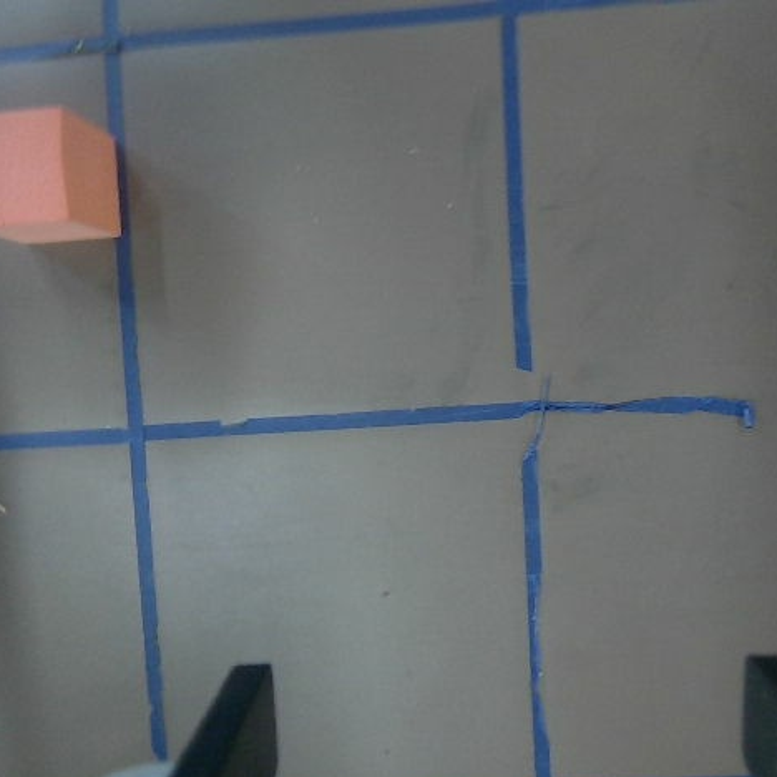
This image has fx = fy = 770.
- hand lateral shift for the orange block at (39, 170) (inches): 9.3 left
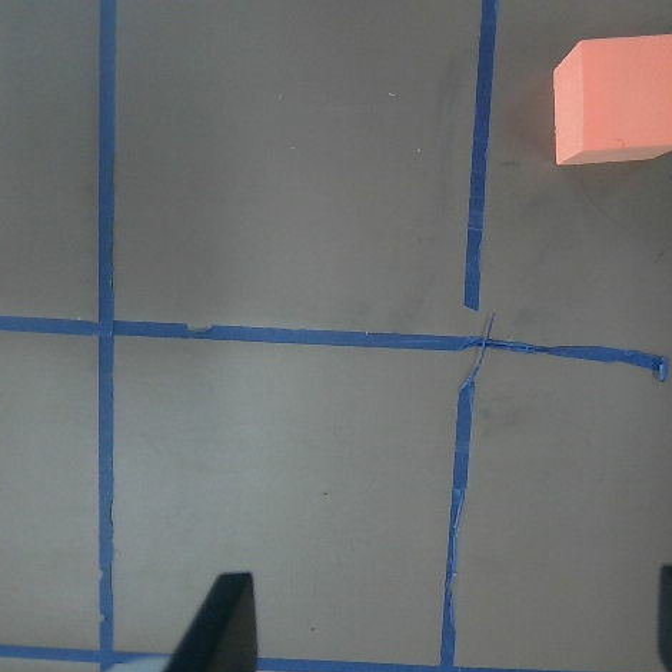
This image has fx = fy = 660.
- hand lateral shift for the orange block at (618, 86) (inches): 4.2 right
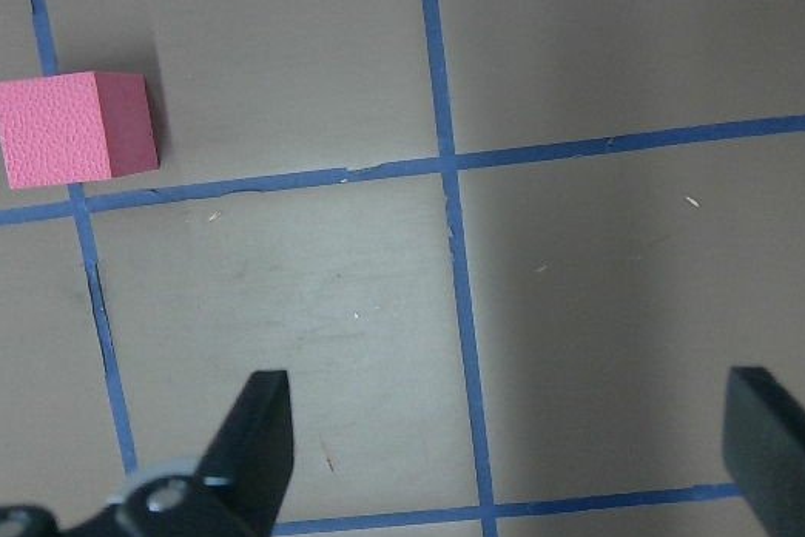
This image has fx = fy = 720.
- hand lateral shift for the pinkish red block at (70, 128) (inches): 8.9 left
